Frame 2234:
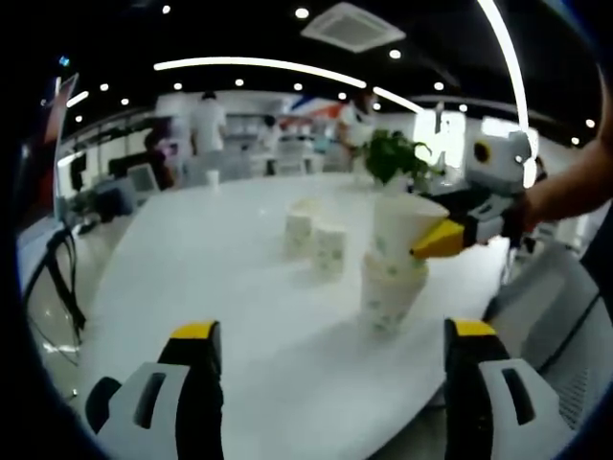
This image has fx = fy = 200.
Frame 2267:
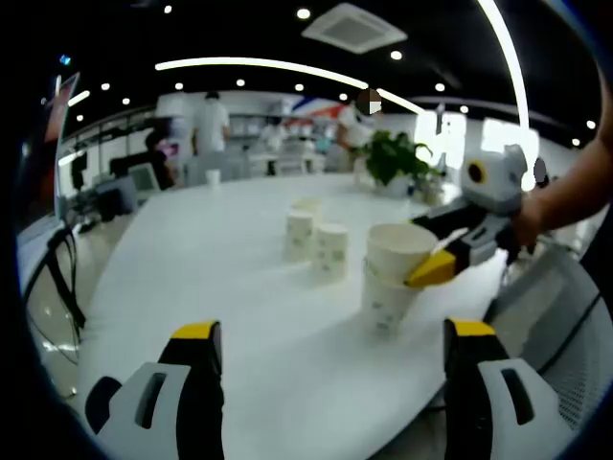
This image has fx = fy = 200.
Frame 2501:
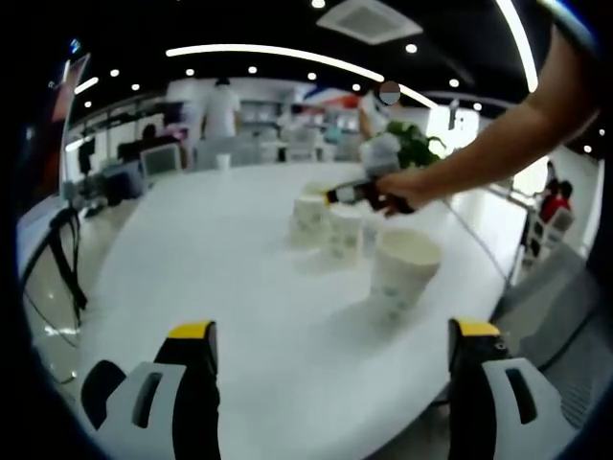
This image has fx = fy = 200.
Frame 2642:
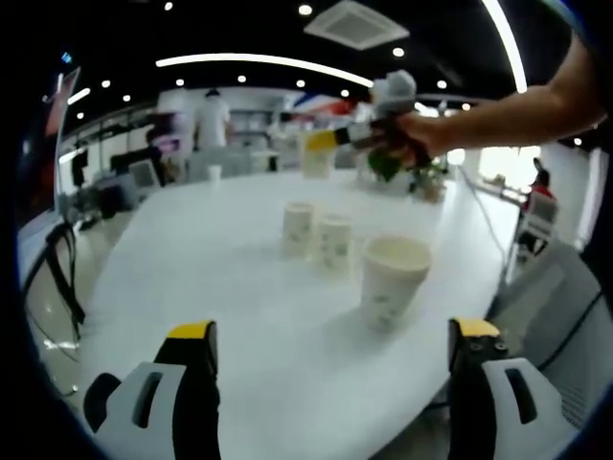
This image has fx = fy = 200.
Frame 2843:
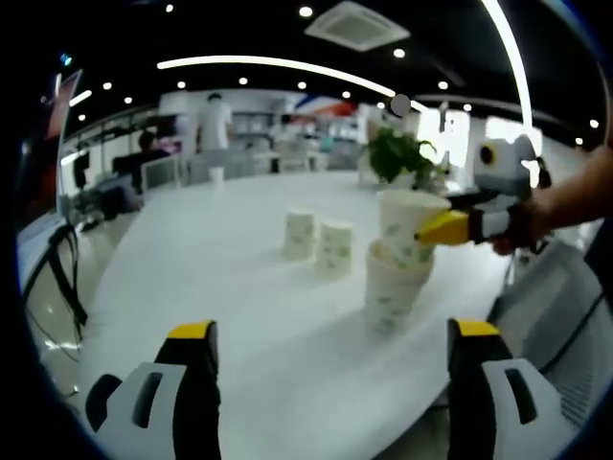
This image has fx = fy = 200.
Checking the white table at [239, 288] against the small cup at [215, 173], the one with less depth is the white table.
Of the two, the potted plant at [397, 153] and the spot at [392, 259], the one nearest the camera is the spot at [392, 259].
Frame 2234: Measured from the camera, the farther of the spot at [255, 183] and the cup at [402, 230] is the spot at [255, 183].
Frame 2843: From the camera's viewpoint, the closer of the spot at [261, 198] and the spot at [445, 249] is the spot at [445, 249].
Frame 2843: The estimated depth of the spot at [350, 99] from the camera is 548.4 centimeters.
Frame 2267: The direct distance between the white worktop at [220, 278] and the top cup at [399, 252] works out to 27.6 centimeters.
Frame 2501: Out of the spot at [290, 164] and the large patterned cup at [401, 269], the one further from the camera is the spot at [290, 164].
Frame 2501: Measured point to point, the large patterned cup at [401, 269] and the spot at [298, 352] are 13.0 centimeters apart.
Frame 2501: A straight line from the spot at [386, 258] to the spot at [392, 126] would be 85.4 centimeters long.
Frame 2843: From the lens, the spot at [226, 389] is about 13.7 centimeters away.
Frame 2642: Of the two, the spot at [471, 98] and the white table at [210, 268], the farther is the spot at [471, 98].
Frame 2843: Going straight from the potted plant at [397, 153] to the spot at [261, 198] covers 56.7 centimeters.
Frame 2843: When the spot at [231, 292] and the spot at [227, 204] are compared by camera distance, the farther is the spot at [227, 204].
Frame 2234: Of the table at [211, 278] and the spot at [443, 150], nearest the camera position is the table at [211, 278].
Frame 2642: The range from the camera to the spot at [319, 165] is 32.6 centimeters.
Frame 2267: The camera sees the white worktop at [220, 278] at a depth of 29.9 centimeters.
